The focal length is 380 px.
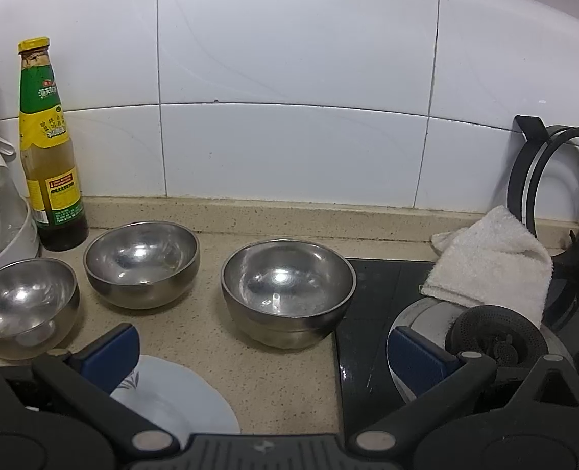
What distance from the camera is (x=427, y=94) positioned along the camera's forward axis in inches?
16.68

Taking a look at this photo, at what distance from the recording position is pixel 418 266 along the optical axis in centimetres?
43.9

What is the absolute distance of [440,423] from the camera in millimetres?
63

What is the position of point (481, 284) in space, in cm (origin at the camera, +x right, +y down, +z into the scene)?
(20.9, 5.3, 37.5)

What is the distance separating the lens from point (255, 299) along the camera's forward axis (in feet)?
1.10

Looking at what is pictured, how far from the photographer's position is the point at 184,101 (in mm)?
426

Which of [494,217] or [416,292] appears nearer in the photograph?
[416,292]

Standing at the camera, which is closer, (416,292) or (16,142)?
(416,292)

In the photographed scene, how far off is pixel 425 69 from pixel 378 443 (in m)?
0.45

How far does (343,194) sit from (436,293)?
0.18 meters

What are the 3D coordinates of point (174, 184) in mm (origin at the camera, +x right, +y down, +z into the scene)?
(-148, -66, 478)

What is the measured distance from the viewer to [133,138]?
1.458 ft

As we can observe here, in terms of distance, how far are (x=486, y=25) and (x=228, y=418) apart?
0.50 m

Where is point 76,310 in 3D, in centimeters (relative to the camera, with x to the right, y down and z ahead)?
(-18.3, 6.5, 28.9)

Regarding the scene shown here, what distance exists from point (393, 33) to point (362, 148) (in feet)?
0.49

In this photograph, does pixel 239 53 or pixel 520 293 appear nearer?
pixel 520 293

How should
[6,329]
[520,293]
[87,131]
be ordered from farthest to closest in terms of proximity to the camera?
[87,131], [520,293], [6,329]

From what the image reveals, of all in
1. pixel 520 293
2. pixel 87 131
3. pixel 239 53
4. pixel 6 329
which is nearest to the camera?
pixel 6 329

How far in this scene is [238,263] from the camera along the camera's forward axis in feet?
1.12

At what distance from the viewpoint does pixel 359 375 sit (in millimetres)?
292

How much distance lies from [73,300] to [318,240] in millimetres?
306

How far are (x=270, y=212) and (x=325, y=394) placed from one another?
0.26 meters

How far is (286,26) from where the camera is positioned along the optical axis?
1.267ft
